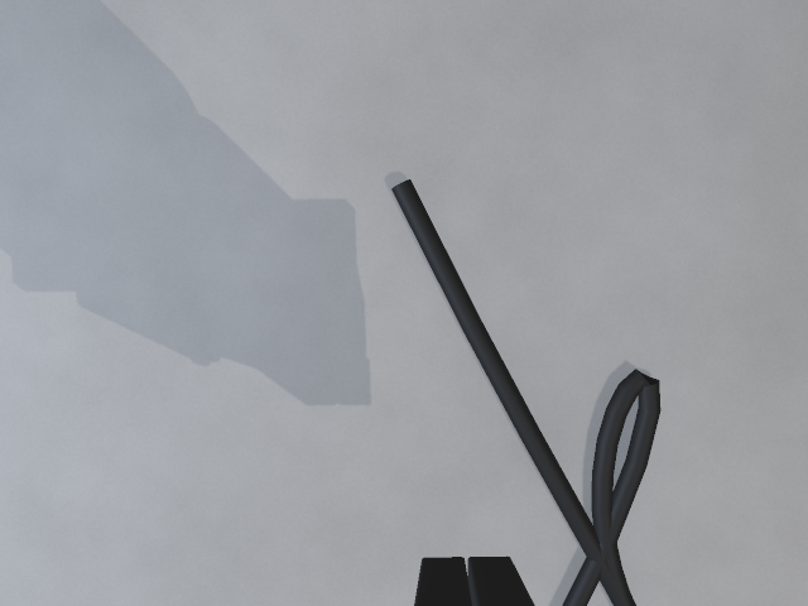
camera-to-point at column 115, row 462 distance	8.0 inches.
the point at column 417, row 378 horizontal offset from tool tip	Left 0.4 inches.
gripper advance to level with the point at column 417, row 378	2.5 inches.
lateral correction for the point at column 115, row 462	Left.
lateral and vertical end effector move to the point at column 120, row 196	Left 4.1 inches, up 3.5 inches.
